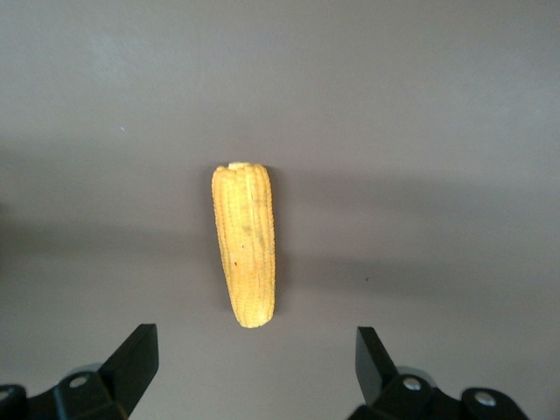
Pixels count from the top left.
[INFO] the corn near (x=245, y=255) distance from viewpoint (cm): 29.5
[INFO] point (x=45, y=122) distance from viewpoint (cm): 31.4
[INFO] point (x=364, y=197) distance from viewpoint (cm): 32.8
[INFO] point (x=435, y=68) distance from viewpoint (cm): 29.6
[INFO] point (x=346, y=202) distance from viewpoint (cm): 32.9
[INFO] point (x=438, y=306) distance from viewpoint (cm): 35.8
